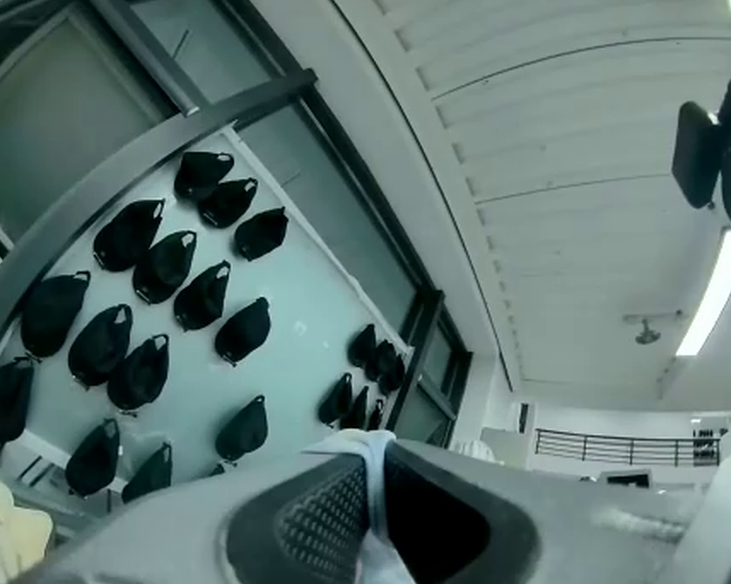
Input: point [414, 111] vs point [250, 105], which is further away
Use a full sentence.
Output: As for point [414, 111] and point [250, 105], the farther away is point [414, 111].
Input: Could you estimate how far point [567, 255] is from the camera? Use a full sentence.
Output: The range from the camera to point [567, 255] is 5.3 feet.
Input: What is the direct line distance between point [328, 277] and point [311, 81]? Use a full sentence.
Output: Between point [328, 277] and point [311, 81], the distance is 3.4 feet.
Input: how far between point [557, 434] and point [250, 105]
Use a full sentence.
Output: Taking depth into account, point [557, 434] and point [250, 105] are 31.1 feet apart.
